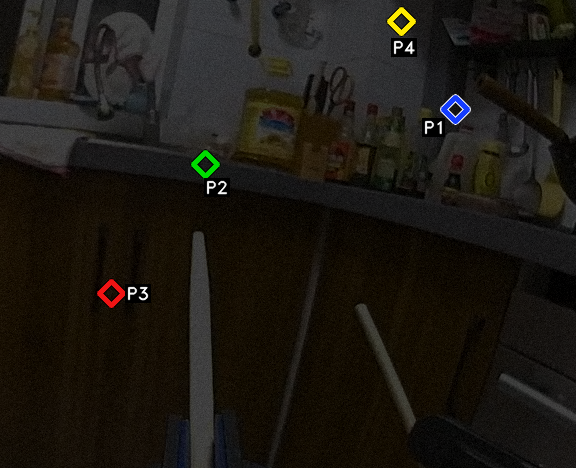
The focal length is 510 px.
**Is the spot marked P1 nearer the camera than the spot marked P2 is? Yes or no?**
no

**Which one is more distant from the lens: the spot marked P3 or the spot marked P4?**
the spot marked P4

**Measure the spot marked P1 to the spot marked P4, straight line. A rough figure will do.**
roughly 304 millimetres

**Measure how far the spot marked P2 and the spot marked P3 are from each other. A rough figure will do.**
roughly 283 millimetres

